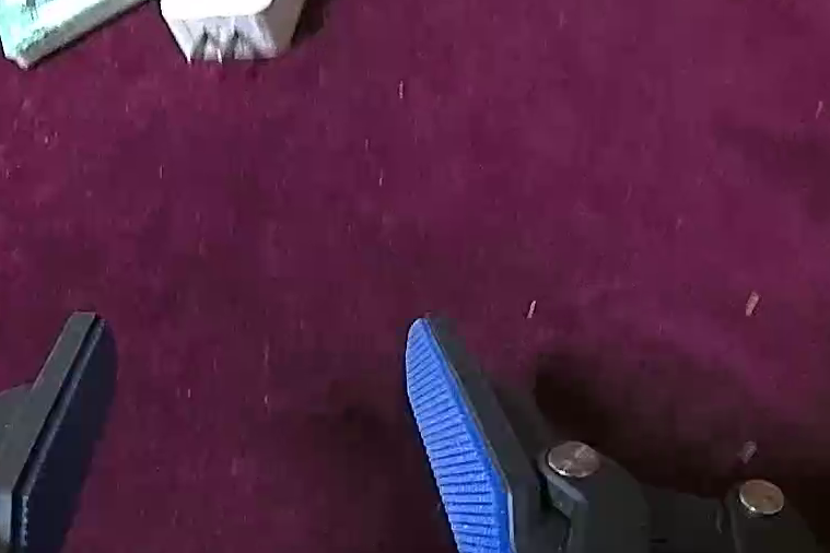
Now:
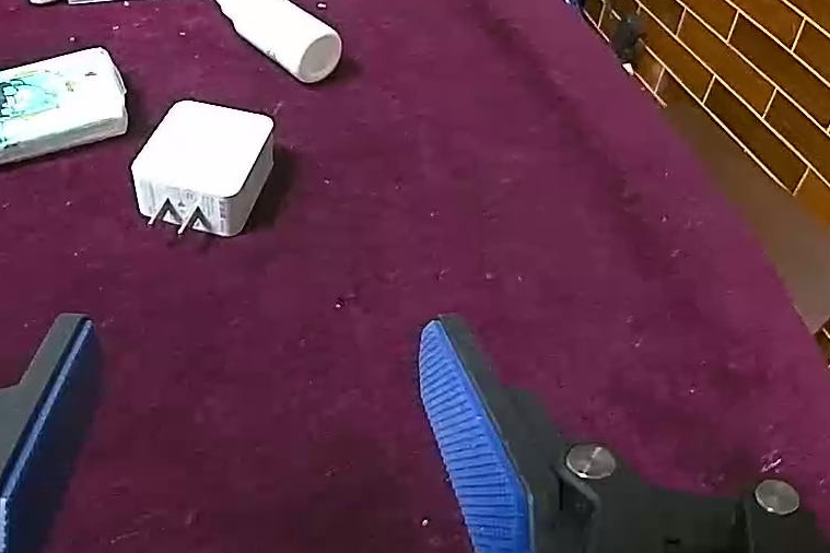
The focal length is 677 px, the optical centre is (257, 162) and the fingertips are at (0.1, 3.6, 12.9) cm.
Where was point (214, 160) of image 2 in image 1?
out of view
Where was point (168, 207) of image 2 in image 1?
[206, 39]
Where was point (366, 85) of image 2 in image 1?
out of view
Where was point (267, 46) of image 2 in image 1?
out of view
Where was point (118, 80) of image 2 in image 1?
out of view
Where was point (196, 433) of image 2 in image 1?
[256, 271]
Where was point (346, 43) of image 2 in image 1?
out of view
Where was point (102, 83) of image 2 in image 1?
out of view
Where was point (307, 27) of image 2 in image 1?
out of view
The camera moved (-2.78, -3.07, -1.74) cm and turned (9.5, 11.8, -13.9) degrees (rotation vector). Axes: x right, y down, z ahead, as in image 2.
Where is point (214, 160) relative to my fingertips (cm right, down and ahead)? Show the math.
In image 1: out of view, so can't triangulate
Depth: about 25.6 cm
Right of the camera = (x - centre x) * depth / focal length = (214 - 257) * 25.6 / 677 = -1.6 cm
Down from the camera = (y - centre y) * depth / focal length = (160 - 162) * 25.6 / 677 = -0.1 cm
From the fingertips = (right, down, depth) - fingertips = (-1.6, -0.1, 25.6) - (0.1, 3.6, 12.9) = (-1.7, -3.7, 12.7) cm
Between the fingers? no
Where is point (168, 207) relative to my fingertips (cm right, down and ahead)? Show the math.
In image 1: (206, 39)
Lens distortion: small
With the camera's turn undone = (206, 39) rotated by (-9.5, -11.8, 13.9) degrees = (83, 124)
Parallax in x = 83 - 168 = -85 px
Pixels from centre = 83 - 257 = -174 px
Depth = (focal length * move right - pixels from centre * move ahead) / parallax = (677 * (-2.78) - (-174) * (-1.74)) / (-85) = (-1882.06 - 302.76) / (-85) = -2184.82 / (-85) = 25.7 cm
Right of the camera = (x - centre x) * depth / focal length = (168 - 257) * 25.7 / 677 = -3.4 cm
Down from the camera = (y - centre y) * depth / focal length = (207 - 162) * 25.7 / 677 = 1.7 cm
From the fingertips = (right, down, depth) - fingertips = (-3.4, 1.7, 25.7) - (0.1, 3.6, 12.9) = (-3.5, -1.9, 12.8) cm
Between the fingers? no
